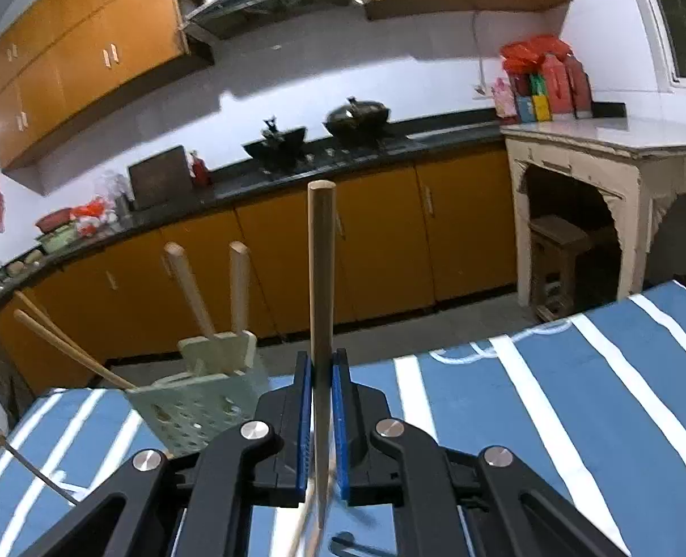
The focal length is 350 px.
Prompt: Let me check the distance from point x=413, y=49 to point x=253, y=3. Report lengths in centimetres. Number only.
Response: 89

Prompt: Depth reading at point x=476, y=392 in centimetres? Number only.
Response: 36

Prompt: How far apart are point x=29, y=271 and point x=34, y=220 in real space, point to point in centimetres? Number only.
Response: 75

